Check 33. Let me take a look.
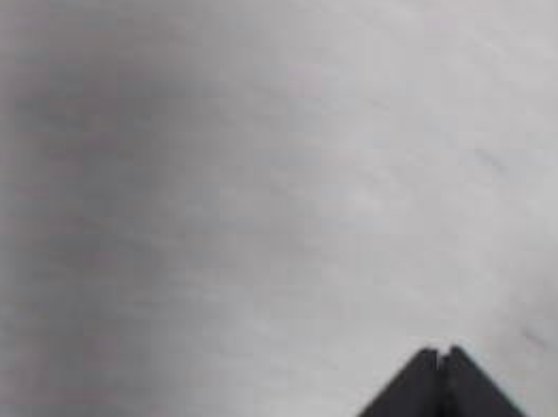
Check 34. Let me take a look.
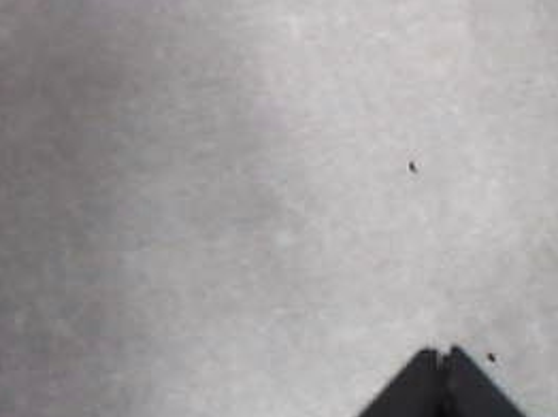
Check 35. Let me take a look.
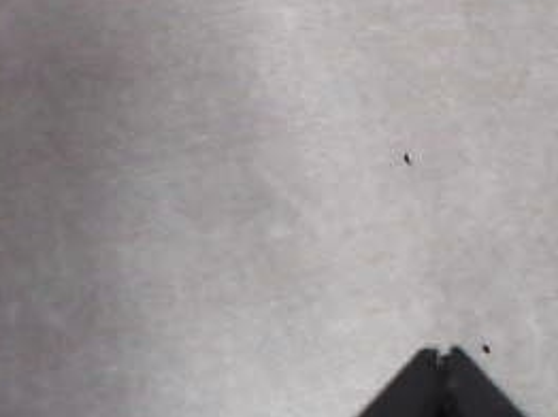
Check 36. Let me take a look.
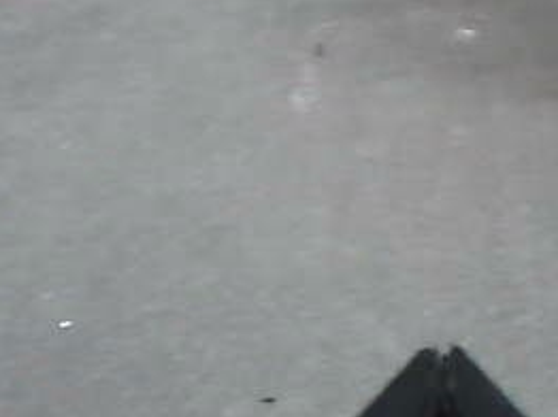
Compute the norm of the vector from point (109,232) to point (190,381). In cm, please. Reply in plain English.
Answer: About 8.9 cm apart.
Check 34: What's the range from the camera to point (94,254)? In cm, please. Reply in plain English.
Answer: That's 31.8 cm.
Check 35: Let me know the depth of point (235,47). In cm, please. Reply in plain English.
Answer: Estimated at 34.3 cm.
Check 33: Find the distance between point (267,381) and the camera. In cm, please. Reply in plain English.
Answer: It's roughly 33.0 cm from the lens.
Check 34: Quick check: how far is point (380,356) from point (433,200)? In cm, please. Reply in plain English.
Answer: ~5.9 cm
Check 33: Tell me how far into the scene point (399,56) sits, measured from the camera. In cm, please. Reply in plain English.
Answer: Point (399,56) sits about 37.0 cm away.
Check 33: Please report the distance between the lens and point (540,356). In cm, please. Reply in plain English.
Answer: The camera is 35.2 cm from point (540,356).
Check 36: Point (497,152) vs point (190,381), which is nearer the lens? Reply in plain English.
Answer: Point (190,381), by the look of it.
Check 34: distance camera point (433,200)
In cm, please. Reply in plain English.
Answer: About 34.1 cm from the camera.
